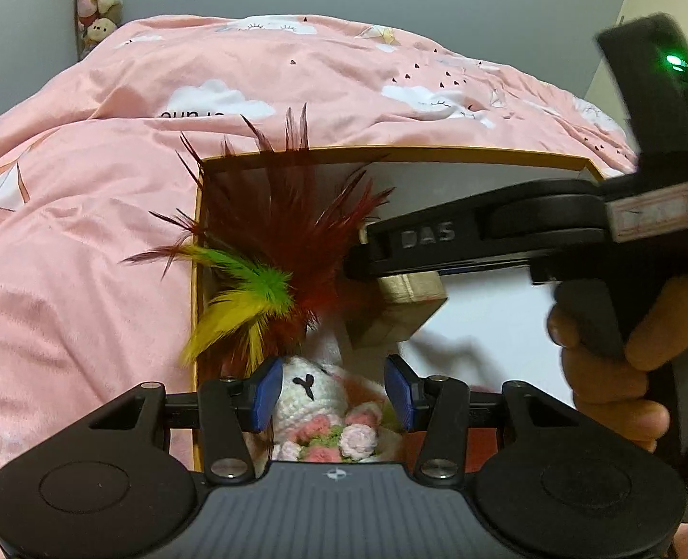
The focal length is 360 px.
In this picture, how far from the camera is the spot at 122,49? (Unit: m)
Looks like 0.595 m.
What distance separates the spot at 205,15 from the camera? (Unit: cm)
Close to 145.1 cm.
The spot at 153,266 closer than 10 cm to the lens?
No
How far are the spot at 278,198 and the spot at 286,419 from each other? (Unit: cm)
Roughly 12.3 cm.
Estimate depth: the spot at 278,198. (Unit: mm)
Around 202 mm.
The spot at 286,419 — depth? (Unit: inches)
6.7 in or so.
